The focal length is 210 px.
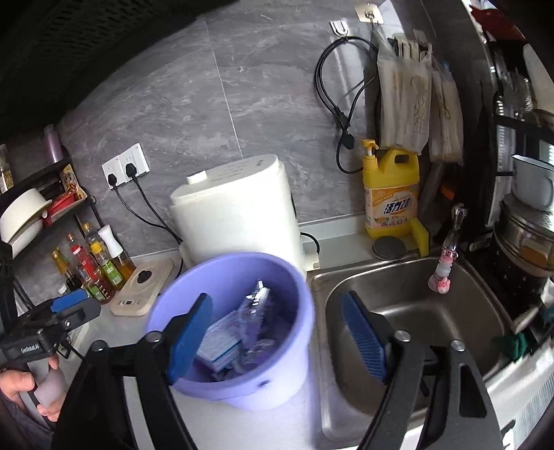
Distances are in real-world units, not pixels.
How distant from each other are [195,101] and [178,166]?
17.3 cm

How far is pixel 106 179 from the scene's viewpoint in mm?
489

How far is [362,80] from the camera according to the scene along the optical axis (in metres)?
0.358

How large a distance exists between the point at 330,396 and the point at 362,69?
2.056ft

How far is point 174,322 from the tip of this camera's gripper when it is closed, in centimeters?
6.6

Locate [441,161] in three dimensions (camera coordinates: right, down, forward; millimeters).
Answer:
(396, -181, 374)

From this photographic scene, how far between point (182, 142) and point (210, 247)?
30.7 centimetres

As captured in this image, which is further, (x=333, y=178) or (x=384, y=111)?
(x=333, y=178)

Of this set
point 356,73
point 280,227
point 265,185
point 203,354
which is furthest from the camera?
point 356,73

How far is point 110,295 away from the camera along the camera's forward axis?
0.534m

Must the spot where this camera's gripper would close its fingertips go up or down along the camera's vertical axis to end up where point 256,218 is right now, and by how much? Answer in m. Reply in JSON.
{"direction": "up", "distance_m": 0.062}

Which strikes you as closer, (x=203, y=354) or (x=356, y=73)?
(x=203, y=354)

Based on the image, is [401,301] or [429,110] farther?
[401,301]

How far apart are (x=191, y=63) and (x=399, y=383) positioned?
593 millimetres

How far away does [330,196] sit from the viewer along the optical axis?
20.35 inches

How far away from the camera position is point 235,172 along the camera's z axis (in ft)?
1.102

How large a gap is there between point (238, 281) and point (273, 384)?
0.157 m

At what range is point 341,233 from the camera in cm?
55.3

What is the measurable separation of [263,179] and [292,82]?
281 millimetres

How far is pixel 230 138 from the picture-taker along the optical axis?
1.478ft

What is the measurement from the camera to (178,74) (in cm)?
35.6

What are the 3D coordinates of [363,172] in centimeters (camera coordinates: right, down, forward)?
(19.2, -14.5, 43.4)

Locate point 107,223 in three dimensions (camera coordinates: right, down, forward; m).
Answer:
(-0.594, -0.048, 0.571)

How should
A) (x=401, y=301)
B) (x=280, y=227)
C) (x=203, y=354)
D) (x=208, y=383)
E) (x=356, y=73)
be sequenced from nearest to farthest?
1. (x=208, y=383)
2. (x=203, y=354)
3. (x=280, y=227)
4. (x=356, y=73)
5. (x=401, y=301)

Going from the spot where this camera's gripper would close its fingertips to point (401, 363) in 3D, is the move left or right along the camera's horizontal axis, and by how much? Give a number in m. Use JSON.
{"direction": "right", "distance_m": 0.042}

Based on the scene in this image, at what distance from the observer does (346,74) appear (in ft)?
1.162

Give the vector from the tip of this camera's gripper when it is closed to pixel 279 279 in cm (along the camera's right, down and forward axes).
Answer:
(0.2, 1.5, 12.9)
